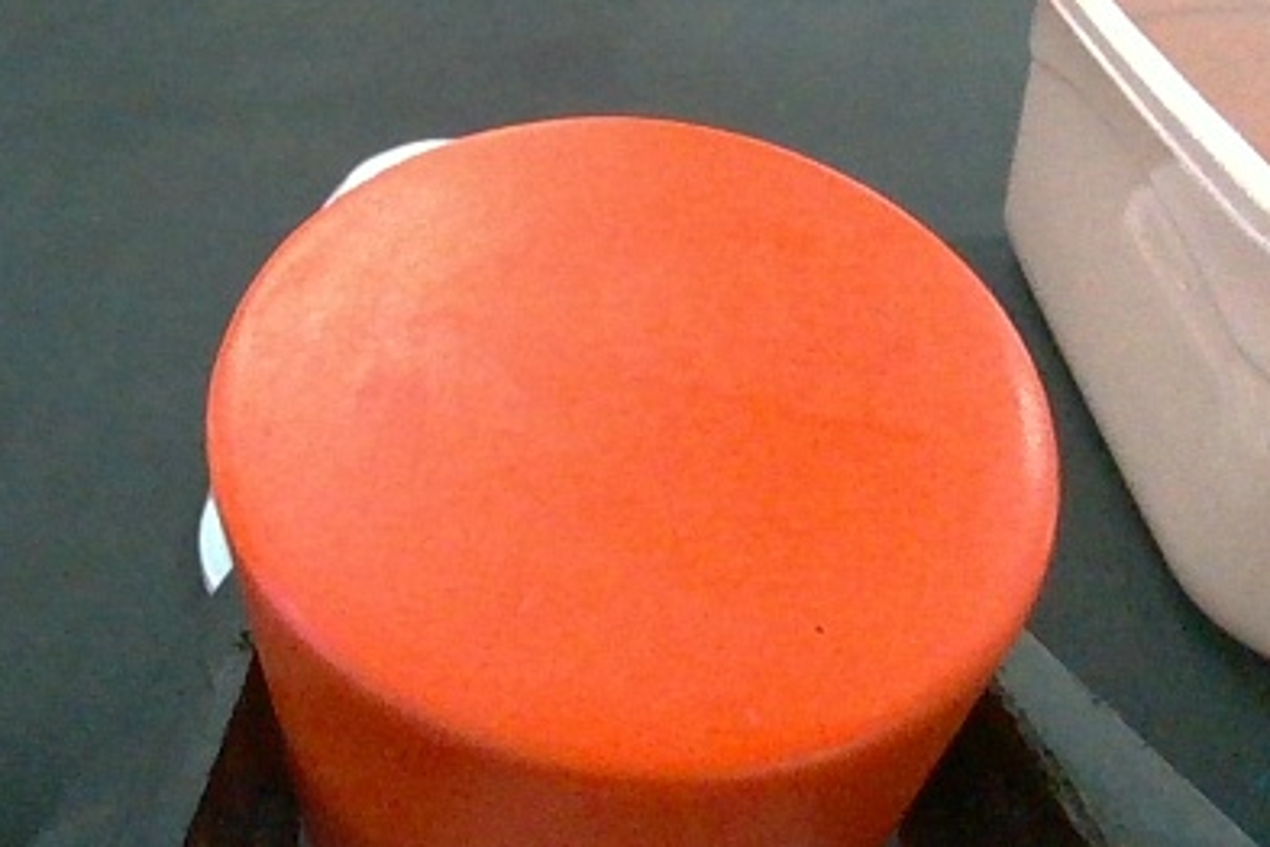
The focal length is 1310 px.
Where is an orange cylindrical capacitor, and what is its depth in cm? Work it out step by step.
Pixel: (631, 480)
Edge pixels: (243, 586), (1042, 586)
Size in pixels = 1042 - 243 = 799 px
Actual size ≈ 4.0 cm
Distance = focal length × actual size / size in pixels = 1310 × 4.0 / 799 = 6.6 cm
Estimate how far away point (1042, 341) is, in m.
0.493
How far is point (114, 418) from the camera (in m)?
0.481
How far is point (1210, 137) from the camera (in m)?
0.343
